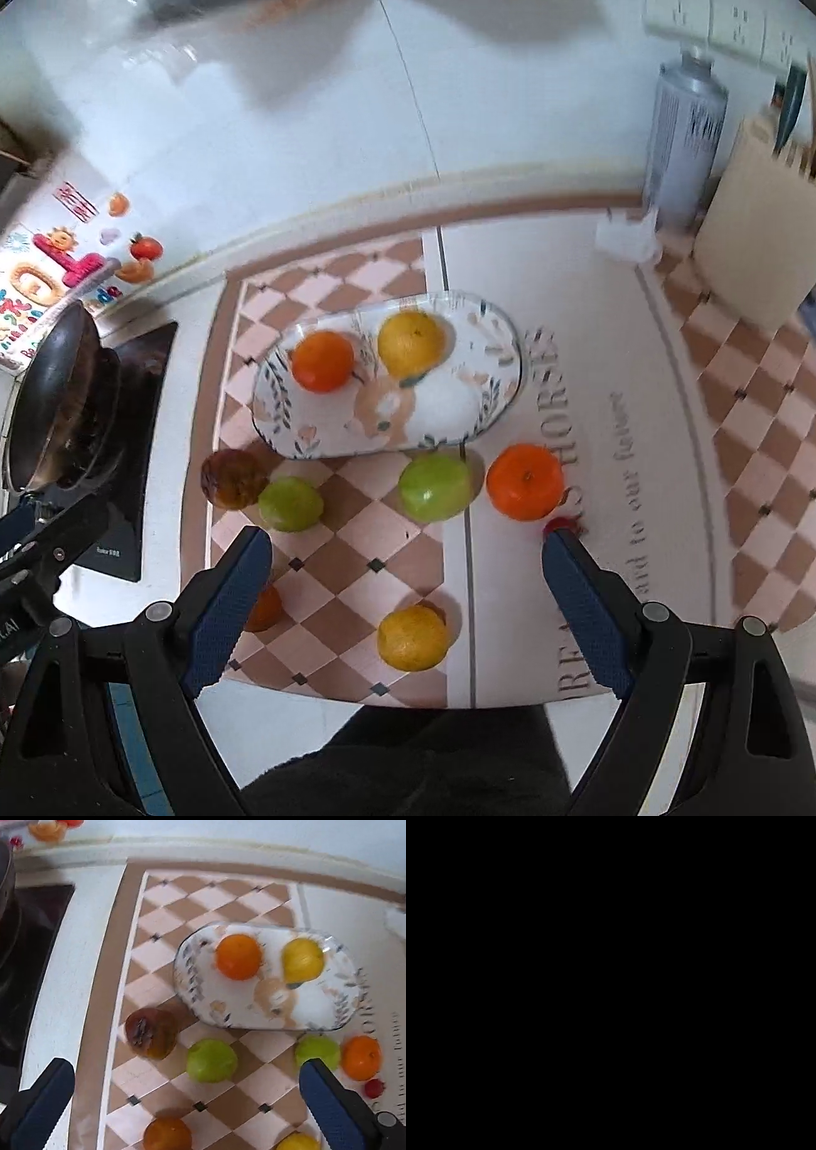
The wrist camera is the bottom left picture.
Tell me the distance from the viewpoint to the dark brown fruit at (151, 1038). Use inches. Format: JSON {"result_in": 11.9}
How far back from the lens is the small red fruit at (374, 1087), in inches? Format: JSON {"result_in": 12.6}
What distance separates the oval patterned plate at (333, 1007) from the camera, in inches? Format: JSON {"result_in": 14.9}
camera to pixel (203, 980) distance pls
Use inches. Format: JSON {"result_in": 15.3}
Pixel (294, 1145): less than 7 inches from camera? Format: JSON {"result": false}
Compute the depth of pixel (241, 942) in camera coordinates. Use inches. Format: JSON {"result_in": 14.1}
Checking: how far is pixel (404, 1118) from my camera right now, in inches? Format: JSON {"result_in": 12.5}
